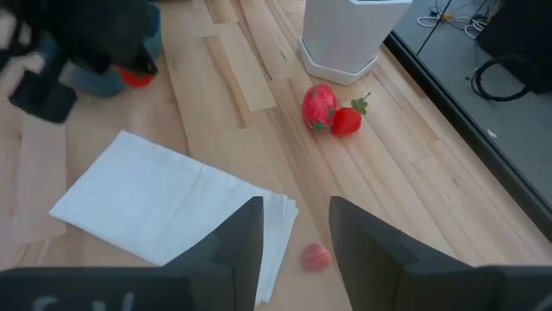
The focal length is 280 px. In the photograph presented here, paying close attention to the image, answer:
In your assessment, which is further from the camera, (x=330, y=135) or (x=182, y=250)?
(x=330, y=135)

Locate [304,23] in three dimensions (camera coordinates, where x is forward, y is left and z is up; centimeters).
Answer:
(42.9, -4.7, 20.4)

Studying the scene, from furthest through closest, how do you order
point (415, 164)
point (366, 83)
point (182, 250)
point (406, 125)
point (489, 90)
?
1. point (489, 90)
2. point (366, 83)
3. point (406, 125)
4. point (415, 164)
5. point (182, 250)

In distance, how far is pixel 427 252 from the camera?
6.4 cm

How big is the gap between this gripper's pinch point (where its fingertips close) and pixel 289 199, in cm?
21.0

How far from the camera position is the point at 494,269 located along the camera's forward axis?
0.125 ft

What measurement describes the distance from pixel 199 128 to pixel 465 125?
1.265 feet

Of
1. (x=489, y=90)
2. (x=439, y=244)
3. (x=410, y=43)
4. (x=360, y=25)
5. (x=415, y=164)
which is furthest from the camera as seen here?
(x=410, y=43)

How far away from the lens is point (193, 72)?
422 millimetres

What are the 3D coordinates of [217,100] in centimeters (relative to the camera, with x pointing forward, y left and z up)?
(39.9, 8.0, 8.0)

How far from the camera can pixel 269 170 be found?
1.144 ft

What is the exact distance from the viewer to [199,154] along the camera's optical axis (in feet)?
1.144

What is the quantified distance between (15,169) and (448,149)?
0.551 m

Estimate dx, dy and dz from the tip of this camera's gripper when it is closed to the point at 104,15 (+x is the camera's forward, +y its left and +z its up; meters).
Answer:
(0.091, 0.132, 0.120)

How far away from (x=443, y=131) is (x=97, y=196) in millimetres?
471

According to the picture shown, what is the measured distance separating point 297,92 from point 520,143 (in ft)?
5.836

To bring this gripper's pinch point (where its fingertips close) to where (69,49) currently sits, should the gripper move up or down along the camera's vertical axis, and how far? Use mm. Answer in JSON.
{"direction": "up", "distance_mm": 108}

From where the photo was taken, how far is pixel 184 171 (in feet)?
1.067

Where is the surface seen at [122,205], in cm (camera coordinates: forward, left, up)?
(29.8, 16.1, -5.1)

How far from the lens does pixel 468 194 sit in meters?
0.368

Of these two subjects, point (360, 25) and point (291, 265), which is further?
point (360, 25)

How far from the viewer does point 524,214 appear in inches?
14.33

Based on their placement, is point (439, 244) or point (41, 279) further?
point (439, 244)

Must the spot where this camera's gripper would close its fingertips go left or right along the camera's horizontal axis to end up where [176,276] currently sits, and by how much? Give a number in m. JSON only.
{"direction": "left", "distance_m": 0.023}

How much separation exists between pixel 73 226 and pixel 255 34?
0.391 m

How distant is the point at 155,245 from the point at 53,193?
0.428 ft

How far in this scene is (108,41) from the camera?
0.719 feet
